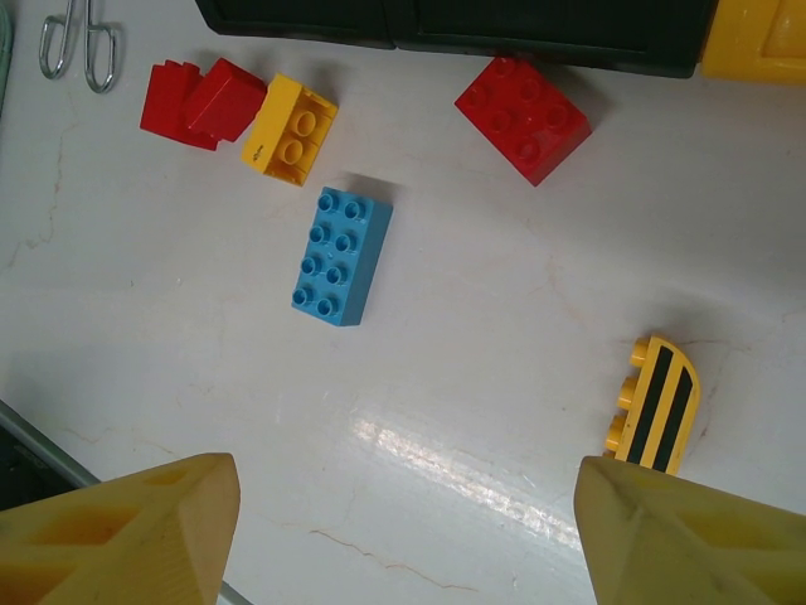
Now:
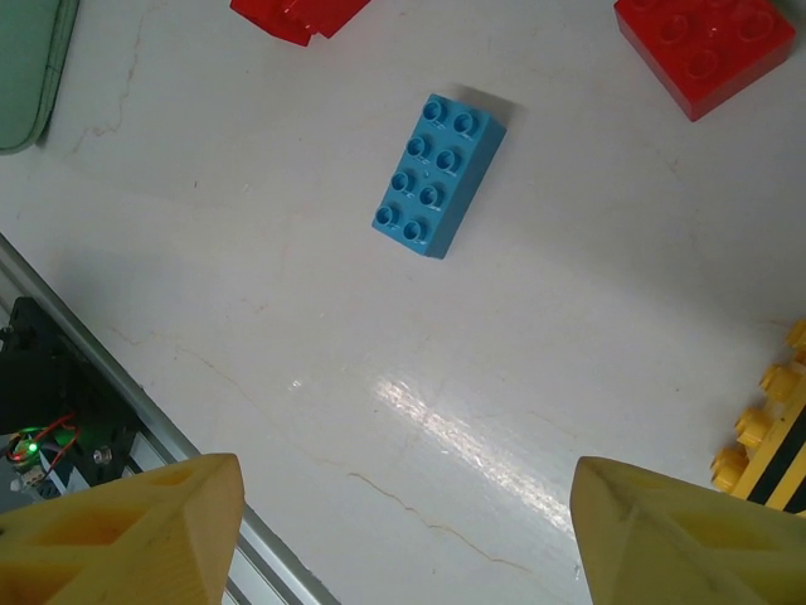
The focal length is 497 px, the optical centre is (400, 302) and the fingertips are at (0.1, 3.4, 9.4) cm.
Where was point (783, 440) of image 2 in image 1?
[632, 442]
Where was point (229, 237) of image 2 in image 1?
[169, 328]
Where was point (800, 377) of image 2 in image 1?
[636, 387]
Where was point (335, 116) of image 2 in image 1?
[247, 212]
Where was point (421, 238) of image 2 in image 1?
[334, 312]
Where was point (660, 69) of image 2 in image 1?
[499, 151]
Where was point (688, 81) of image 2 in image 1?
[519, 160]
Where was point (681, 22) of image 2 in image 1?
[504, 115]
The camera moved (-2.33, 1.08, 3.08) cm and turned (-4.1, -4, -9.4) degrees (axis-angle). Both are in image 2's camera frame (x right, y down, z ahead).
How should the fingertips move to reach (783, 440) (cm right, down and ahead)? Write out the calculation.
Match in image 1: (632, 442)
Lens distortion: small
Without the rotation = (632, 442) rotated by (4.1, 4, 9.4) degrees = (646, 448)
Shift in x = 646 - 783 = -137 px
Pixels from centre = 646 - 400 = 246 px
Depth = (focal length × move right - pixels from centre × move ahead) / shift = (497 × (-2.33) - 246 × 3.08) / (-137) = (-1158.01 - 757.68) / (-137) = -1915.69 / (-137) = 14.0 cm
Right of the camera ≈ 11.0 cm
Down from the camera ≈ 3.9 cm
From the fingertips = (right, down, depth) - fingertips = (11.0, 3.9, 14.0) - (0.1, 3.4, 9.4) = (10.9, 0.5, 4.6) cm
Is that point where the fingertips would close? no
